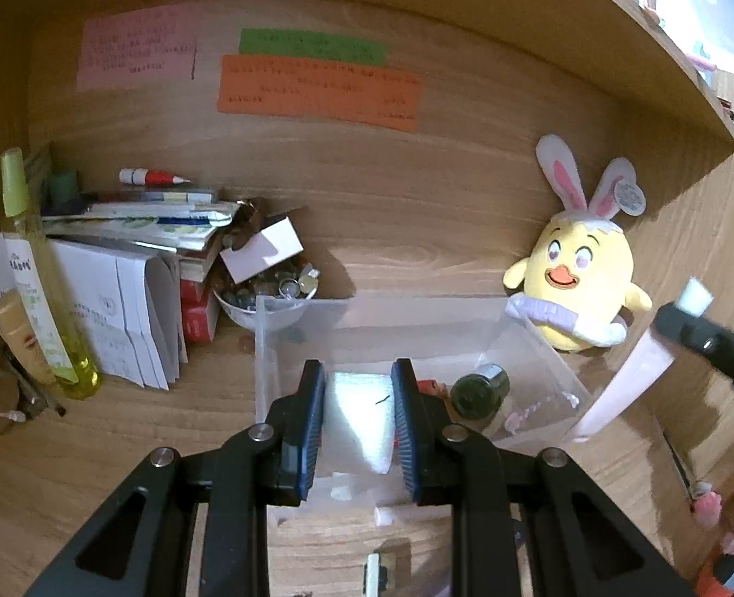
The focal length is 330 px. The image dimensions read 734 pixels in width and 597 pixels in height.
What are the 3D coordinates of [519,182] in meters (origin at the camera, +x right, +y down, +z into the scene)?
(0.202, -0.151, 0.386)

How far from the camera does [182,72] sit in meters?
0.235

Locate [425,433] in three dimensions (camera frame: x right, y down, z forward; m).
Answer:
(0.015, 0.035, 0.080)

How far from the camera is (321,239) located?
0.378 metres

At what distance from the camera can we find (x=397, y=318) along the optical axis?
0.310 metres

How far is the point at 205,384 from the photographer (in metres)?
0.271

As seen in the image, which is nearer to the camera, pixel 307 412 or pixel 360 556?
pixel 307 412

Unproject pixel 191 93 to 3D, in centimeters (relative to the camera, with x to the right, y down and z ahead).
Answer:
(-17.4, -20.3, 25.1)

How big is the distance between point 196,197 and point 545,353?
14.16 inches

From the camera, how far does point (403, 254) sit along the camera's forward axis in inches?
16.31

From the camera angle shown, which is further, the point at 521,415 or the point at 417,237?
the point at 417,237

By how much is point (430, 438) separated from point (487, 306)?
281 millimetres

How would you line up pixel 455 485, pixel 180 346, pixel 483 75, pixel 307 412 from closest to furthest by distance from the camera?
1. pixel 455 485
2. pixel 307 412
3. pixel 180 346
4. pixel 483 75

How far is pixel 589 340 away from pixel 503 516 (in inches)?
13.74

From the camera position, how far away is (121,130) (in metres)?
0.246

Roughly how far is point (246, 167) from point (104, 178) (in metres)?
0.173

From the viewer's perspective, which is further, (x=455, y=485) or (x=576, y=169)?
(x=576, y=169)

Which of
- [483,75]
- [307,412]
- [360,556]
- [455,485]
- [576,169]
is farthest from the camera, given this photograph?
[576,169]

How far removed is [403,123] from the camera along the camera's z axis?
1.050 feet

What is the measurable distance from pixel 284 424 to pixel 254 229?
0.752ft

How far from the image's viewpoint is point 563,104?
326 millimetres

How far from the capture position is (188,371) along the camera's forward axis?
10.91 inches

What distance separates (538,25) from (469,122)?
15.6 cm
